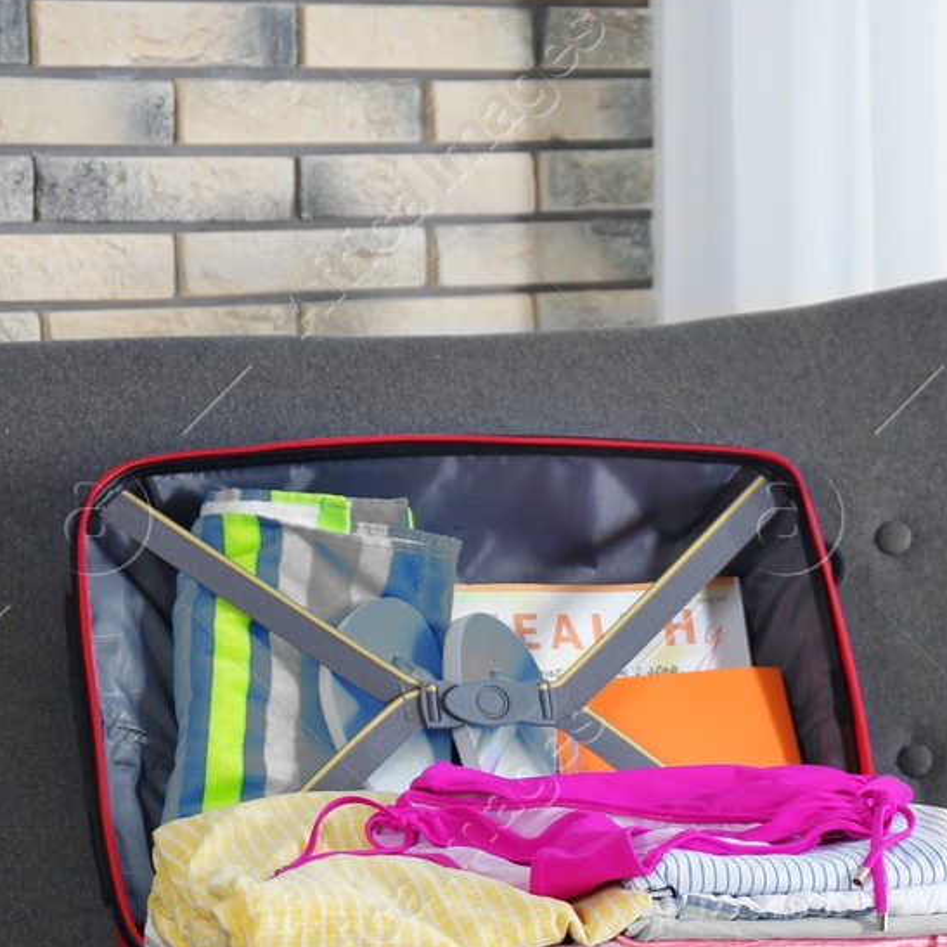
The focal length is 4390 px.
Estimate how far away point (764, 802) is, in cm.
279.3
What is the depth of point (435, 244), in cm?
369.7
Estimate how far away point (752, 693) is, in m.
3.048
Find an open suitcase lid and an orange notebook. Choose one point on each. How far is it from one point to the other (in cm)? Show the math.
Open suitcase lid: pixel (496, 547), depth ≈ 301.1 cm
Orange notebook: pixel (696, 719), depth ≈ 301.7 cm
Difference across the image ≈ 18.0 cm
Depth difference = 301.7 − 301.1 = 0.6 cm
Straight-line distance = √(difference across the image² + depth difference²) = √(18.0² + 0.6²) = 18.0 cm
